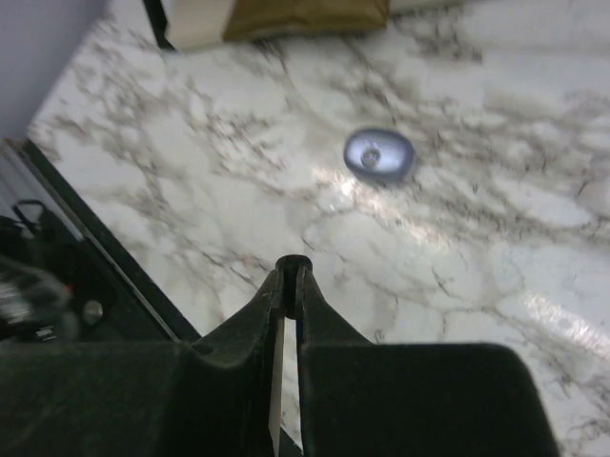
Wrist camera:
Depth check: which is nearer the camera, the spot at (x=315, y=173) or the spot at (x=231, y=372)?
the spot at (x=231, y=372)
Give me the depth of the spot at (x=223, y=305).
38.9 centimeters
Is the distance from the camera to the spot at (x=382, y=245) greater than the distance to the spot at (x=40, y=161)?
no
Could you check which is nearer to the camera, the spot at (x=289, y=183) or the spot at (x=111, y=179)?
the spot at (x=289, y=183)
